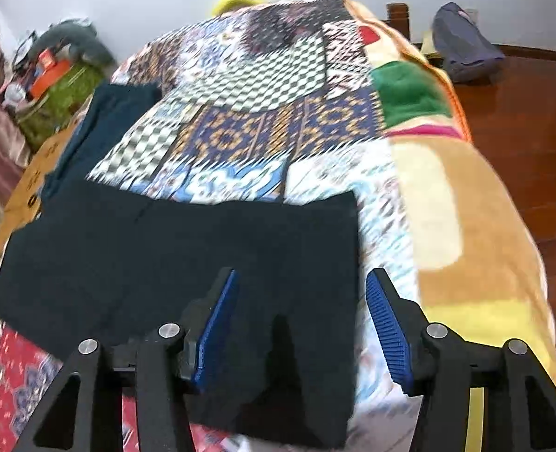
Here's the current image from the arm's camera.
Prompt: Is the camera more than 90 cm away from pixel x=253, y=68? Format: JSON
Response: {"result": false}

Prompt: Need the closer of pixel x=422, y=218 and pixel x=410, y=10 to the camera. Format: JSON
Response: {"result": "pixel x=422, y=218"}

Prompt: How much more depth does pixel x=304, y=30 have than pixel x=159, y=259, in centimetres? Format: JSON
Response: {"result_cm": 25.2}

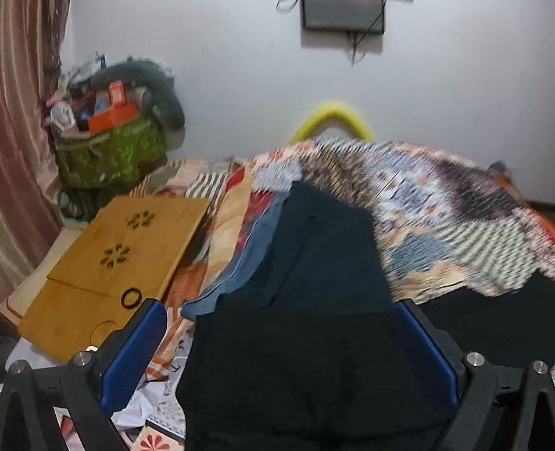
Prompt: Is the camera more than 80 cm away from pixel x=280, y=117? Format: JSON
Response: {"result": true}

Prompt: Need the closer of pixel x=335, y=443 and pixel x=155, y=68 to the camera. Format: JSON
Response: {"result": "pixel x=335, y=443"}

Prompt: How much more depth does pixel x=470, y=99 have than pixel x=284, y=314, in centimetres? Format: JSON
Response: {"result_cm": 78.4}

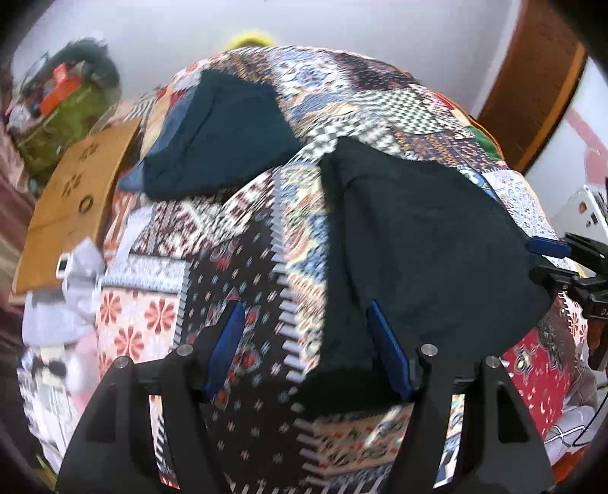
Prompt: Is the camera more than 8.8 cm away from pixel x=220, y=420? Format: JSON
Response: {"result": true}

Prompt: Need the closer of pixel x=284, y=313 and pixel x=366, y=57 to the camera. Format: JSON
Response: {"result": "pixel x=284, y=313"}

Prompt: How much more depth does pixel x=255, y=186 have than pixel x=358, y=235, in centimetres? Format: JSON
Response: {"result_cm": 14.3}

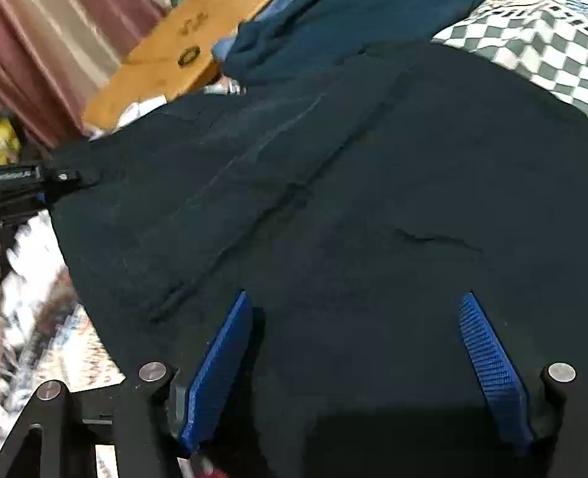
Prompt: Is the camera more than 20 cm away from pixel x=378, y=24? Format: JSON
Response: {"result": true}

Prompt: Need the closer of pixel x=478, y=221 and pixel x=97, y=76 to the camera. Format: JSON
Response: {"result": "pixel x=478, y=221"}

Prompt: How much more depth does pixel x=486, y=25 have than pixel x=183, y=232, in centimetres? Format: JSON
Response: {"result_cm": 3.9}

